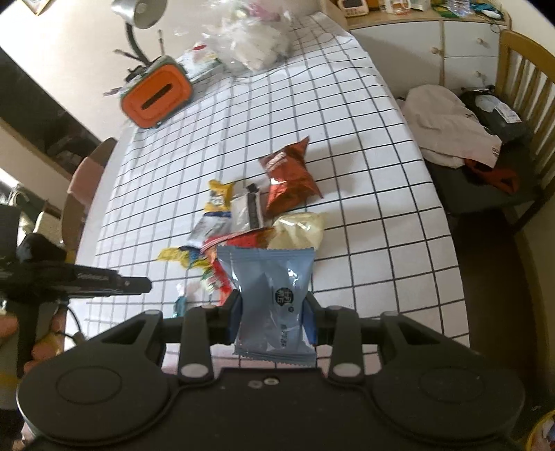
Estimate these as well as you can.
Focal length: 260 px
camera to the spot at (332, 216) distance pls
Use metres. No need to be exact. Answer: Depth: 0.32 metres.
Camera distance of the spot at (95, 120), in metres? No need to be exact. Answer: Estimated at 1.00 metres.
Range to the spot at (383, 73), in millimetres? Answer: Estimated at 601 millimetres.
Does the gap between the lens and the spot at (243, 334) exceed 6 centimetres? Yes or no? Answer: Yes.
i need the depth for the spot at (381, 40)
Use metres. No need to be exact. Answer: The camera is 0.51 metres from the spot at (381, 40).
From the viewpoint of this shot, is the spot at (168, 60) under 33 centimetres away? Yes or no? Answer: No.
